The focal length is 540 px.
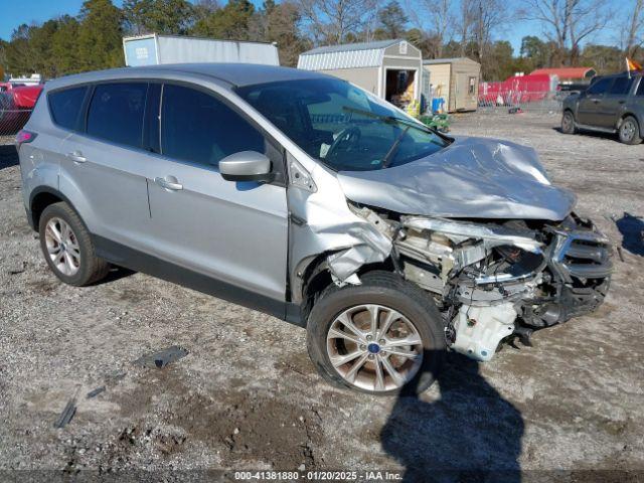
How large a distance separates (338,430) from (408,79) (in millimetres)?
24185

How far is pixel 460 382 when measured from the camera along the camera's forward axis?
3.41 m

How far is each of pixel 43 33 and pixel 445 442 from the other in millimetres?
86977

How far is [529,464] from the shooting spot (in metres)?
2.74

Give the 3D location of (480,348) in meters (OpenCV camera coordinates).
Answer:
(0.91, 0.61, 3.07)

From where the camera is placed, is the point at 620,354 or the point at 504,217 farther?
the point at 620,354

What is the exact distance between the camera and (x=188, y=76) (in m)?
3.81

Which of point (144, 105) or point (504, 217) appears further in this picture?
point (144, 105)

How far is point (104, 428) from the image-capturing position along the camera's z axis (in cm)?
303

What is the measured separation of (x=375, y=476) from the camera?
8.80 feet

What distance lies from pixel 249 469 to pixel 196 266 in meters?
1.53

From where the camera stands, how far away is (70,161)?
172 inches

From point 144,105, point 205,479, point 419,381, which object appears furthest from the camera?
point 144,105

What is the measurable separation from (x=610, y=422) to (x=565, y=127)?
630 inches

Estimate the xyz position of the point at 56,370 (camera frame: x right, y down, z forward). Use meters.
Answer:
(-1.77, 0.86, 3.59)

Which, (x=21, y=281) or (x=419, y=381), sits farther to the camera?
(x=21, y=281)

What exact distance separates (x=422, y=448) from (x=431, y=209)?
129 centimetres

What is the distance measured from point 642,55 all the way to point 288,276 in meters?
60.4

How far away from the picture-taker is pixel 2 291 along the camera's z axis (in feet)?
16.1

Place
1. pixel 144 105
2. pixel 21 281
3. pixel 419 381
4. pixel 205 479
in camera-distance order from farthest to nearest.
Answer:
pixel 21 281 → pixel 144 105 → pixel 419 381 → pixel 205 479

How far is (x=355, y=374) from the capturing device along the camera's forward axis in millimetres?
3285

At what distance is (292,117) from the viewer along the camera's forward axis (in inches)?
142

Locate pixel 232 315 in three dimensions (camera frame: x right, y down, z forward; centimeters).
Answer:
(-72, 60, 436)
